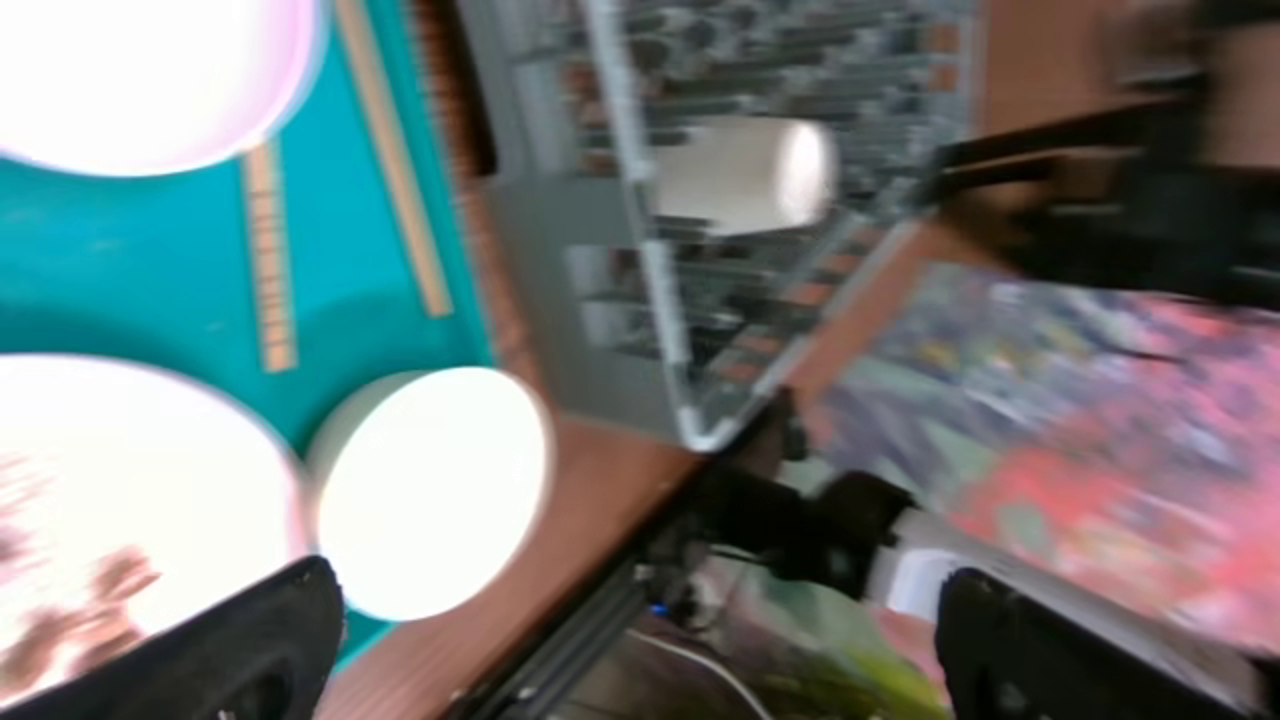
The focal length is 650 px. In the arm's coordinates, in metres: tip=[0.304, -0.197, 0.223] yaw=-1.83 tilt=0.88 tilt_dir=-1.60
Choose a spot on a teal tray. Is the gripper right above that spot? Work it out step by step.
Teal tray: at (127, 287)
Spot straight below the gripper: (162, 336)
Offset right in the picture ~ -0.008 m
Offset up in the picture ~ 0.019 m
Picture right, in the arm's axes = (cos(yaw), sin(yaw)) = (cos(-1.83), sin(-1.83)) = (-0.256, -0.967)
Picture up, in the arm's axes = (-sin(yaw), cos(yaw)) = (0.967, -0.256)
Move = offset right * picture right + offset up * picture up = -0.008 * (-0.256, -0.967) + 0.019 * (0.967, -0.256) = (0.020, 0.003) m
Target = tip + move = (0.304, -0.197) + (0.020, 0.003) = (0.324, -0.194) m
Length of the move = sqrt(0.020**2 + 0.003**2) = 0.02022 m
Lined up (within 0.02 m)? 0.02022 >= 0.02, so no
